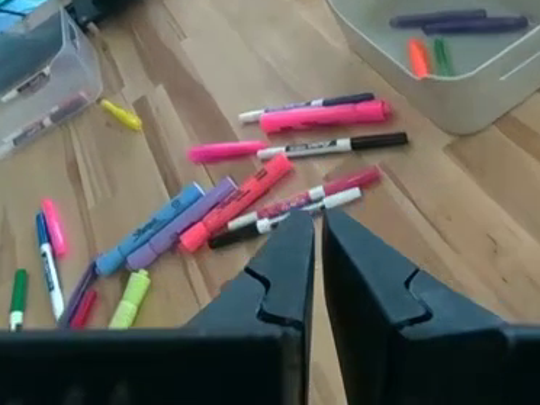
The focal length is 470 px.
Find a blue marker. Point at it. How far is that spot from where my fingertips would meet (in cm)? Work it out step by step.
Where the fingertips would meet: pixel (322, 227), depth: about 10.9 cm
Blue marker: pixel (111, 262), depth: about 42.8 cm
Forward = object depth - fingertip depth = 42.8 - 10.9 = 31.9 cm
Right of the fingertips: about -16.2 cm
Down from the fingertips: about 8.6 cm
Straight-line distance = sqrt(forward^2 + right^2 + down^2) = sqrt(31.9^2 + (-16.2)^2 + 8.6^2) = 36.8 cm
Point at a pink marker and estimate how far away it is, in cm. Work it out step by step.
Pixel: (372, 111)
Opposite edges: (260, 123), (391, 109)
Apparent size = sqrt((391 - 260)^2 + (123 - 109)^2) = 132 px
Actual size: about 12.3 cm
Distance = focal length * actual size / apparent size = 470 * 12.3 / 132 = 43.8 cm
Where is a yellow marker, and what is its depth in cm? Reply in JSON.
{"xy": [140, 282], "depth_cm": 40.4}
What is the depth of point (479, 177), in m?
0.352
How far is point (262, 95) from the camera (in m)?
0.492
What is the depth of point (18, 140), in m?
0.600
